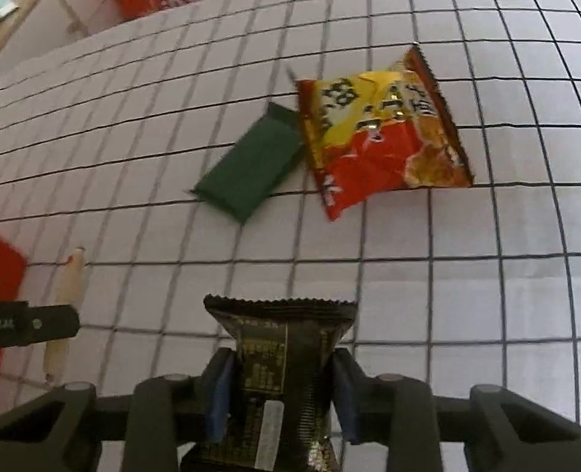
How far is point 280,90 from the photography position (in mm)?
331

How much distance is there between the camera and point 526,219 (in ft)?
0.738

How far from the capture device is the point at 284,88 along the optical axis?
331 mm

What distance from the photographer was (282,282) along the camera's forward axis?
9.79 inches

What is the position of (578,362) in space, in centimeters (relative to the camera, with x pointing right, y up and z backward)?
(13.9, -5.9, -18.0)

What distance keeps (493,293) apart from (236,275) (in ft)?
0.466

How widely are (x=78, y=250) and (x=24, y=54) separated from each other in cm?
57.4

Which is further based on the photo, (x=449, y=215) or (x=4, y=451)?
(x=449, y=215)

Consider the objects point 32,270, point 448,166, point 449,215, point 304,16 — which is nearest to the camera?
point 448,166

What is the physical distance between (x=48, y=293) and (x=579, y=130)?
384 millimetres

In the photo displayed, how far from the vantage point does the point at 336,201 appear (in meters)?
0.226

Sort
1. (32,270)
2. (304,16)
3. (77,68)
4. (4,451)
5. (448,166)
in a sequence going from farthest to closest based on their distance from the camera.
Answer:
(77,68) → (304,16) → (32,270) → (448,166) → (4,451)

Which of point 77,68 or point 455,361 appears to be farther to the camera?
point 77,68

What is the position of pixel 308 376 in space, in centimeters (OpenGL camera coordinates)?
(0.5, -3.9, -12.1)

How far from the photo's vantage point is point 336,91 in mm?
227

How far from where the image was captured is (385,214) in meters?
0.252

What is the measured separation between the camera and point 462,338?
205 millimetres

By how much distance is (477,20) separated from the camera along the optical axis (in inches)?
12.47

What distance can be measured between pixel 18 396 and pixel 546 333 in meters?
0.328

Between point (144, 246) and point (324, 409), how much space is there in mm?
207

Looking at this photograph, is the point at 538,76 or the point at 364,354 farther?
the point at 538,76

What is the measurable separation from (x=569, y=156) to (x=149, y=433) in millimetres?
268

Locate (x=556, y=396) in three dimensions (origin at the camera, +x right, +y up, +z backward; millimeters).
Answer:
(125, -74, -176)
